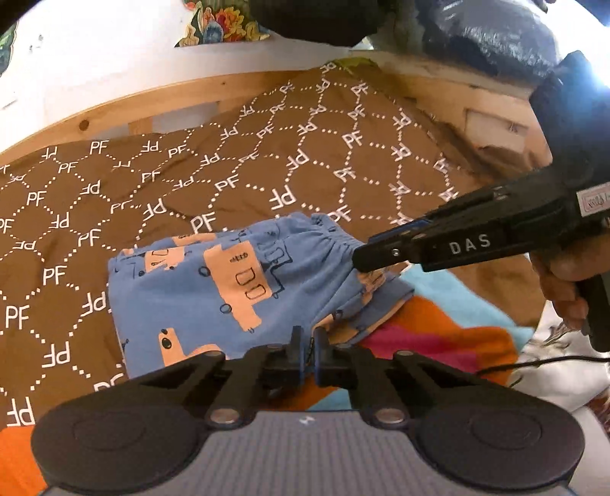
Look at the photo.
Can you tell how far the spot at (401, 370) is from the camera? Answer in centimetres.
8.4 centimetres
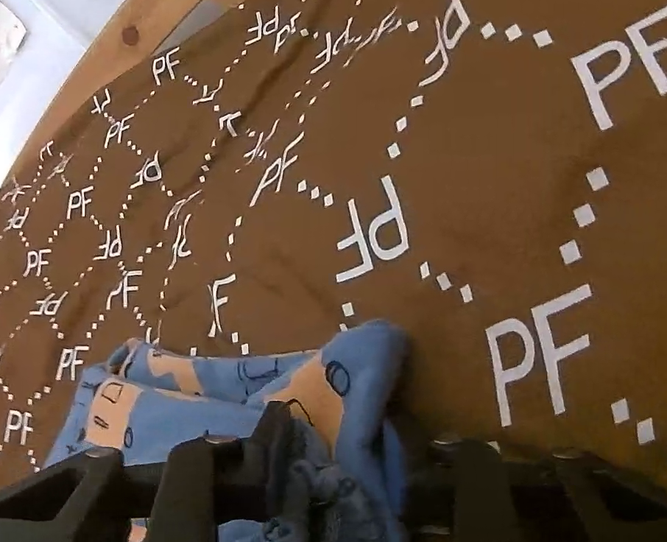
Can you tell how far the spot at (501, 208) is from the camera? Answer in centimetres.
13.9 centimetres
